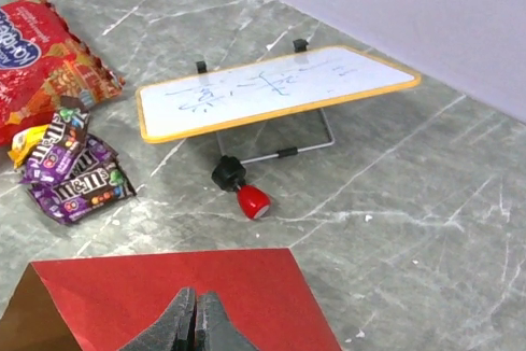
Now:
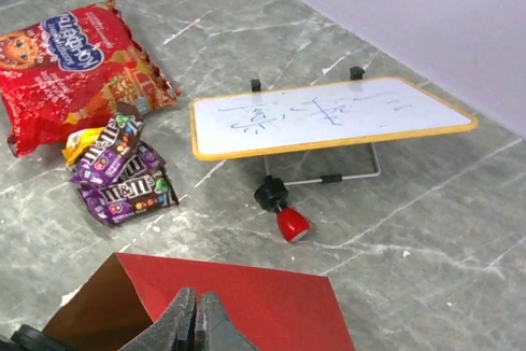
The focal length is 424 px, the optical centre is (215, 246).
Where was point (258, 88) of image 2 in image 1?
[204, 70]
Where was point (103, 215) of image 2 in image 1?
[59, 214]
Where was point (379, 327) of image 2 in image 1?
[350, 293]
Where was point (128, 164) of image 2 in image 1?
[79, 159]
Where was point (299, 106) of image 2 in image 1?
[246, 81]
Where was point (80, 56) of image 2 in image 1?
[15, 53]
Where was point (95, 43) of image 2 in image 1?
[30, 38]
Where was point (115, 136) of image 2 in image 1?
[62, 131]
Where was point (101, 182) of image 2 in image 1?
[53, 180]
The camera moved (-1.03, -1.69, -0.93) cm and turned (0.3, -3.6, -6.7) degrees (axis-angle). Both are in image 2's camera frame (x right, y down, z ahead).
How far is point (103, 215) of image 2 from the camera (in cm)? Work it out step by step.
Same point in image 1: (59, 214)
Lens distortion: small
Without the rotation = (59, 214) rotated by (-0.3, 3.6, 6.7) degrees = (93, 201)
Disparity in y = 201 - 215 = -14 px
Pixels from centre = 201 - 246 = -45 px
Depth = (focal length · move down - pixels from centre · move ahead) / disparity = (424 · (-1.69) - (-45) · (-0.93)) / (-14) = (-716.56 - 41.85) / (-14) = -758.41 / (-14) = 54.2 cm
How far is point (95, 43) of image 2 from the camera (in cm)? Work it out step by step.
Same point in image 1: (30, 38)
Lens distortion: small
Without the rotation = (30, 38) rotated by (-0.3, 3.6, 6.7) degrees = (86, 27)
Disparity in y = 27 - 43 = -16 px
Pixels from centre = 27 - 246 = -219 px
Depth = (focal length · move down - pixels from centre · move ahead) / disparity = (424 · (-1.69) - (-219) · (-0.93)) / (-16) = (-716.56 - 203.67) / (-16) = -920.23 / (-16) = 57.5 cm
